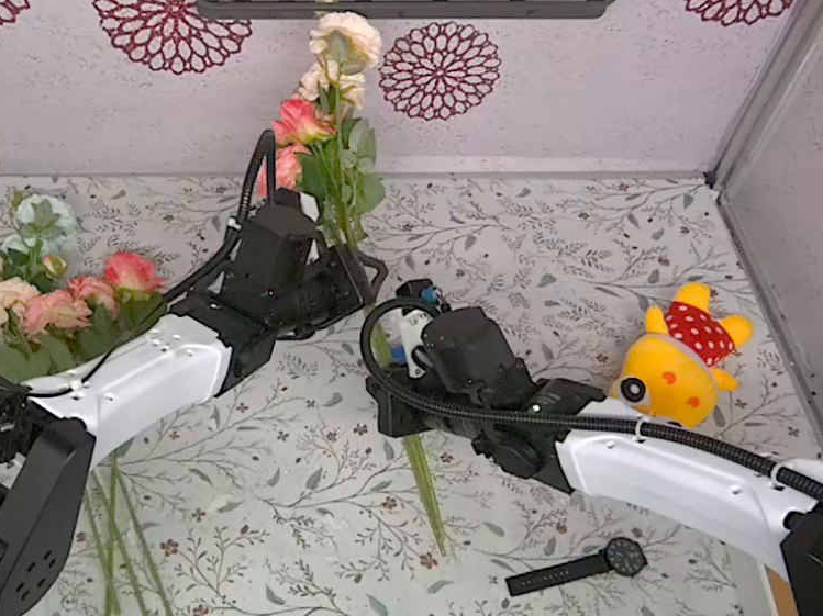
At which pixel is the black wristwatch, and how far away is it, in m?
(624, 556), 0.873 m
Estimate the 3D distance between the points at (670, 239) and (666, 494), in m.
0.708
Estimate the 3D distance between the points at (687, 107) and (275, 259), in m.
0.792
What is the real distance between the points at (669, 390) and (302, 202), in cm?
47.3
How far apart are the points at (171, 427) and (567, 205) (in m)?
0.657
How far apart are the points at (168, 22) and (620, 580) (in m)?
0.856
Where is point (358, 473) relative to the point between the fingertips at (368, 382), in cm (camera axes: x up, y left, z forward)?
-11.3, 0.7, 5.3
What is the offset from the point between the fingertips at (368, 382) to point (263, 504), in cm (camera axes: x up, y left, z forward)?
-14.2, 11.6, 3.4
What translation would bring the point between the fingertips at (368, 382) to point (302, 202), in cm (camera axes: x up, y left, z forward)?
19.3, 7.1, -2.7
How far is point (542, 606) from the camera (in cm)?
84.7
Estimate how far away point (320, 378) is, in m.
1.023
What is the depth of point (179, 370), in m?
0.609
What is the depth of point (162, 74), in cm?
113.6
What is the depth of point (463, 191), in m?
1.232
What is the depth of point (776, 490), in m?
0.489
